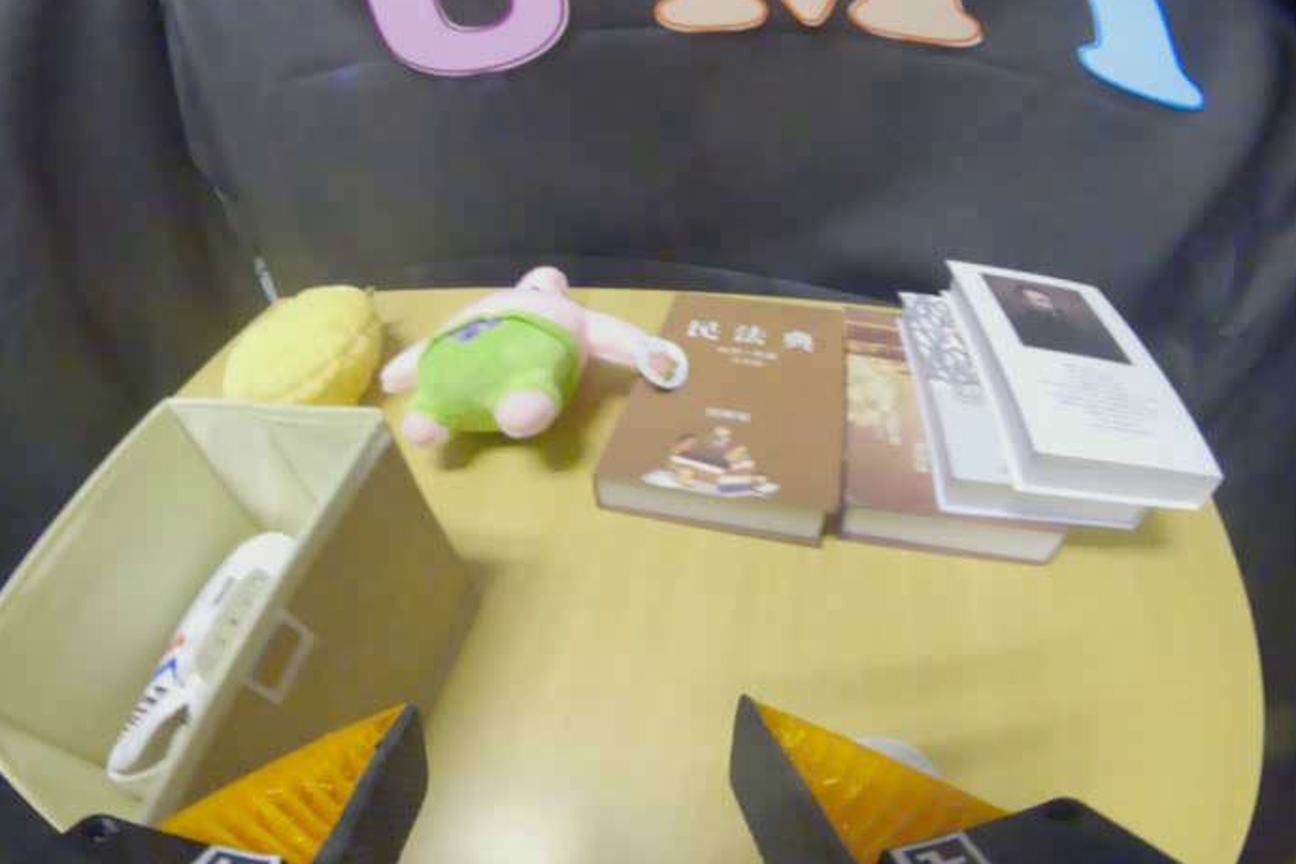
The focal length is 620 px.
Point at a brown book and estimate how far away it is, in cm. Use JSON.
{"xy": [725, 446], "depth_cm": 42.6}
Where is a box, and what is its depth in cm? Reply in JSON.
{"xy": [231, 470], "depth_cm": 37.3}
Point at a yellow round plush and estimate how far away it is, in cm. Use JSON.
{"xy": [306, 351], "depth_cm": 51.9}
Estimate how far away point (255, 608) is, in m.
0.218
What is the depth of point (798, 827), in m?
0.089
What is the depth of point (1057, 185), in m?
0.471
